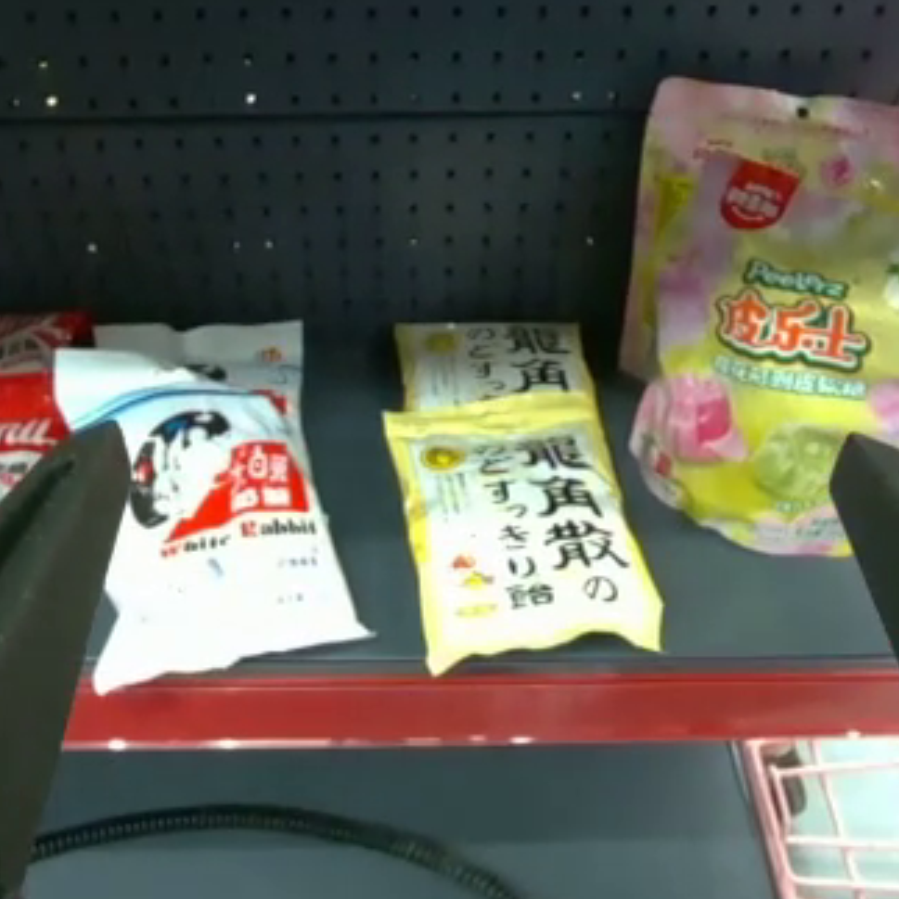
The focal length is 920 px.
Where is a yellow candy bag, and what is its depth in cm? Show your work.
Position in the image: (538, 527)
Edges: (412, 552), (623, 513)
Span in the image = sqrt((623 - 412)^2 + (552 - 513)^2) = 215 px
True span ≈ 11.7 cm
Distance = focal length * true span / span in the image = 920 * 11.7 / 215 = 50.1 cm
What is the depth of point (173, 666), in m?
0.42
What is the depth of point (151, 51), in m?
0.50
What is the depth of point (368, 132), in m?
0.53
